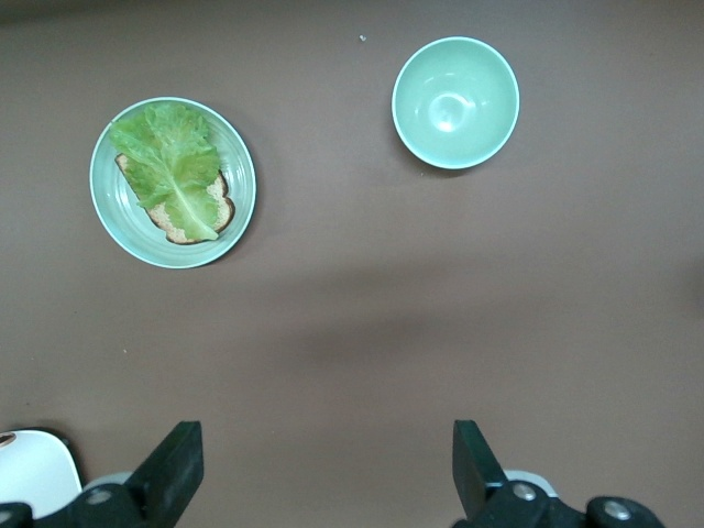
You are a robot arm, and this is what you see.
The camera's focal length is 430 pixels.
In the camera picture, the vertical way to aim at the mint-green bowl at (455, 90) is up.
The fingertips would draw even with the mint-green bowl at (455, 90) after a forward move of 13.4 inches.
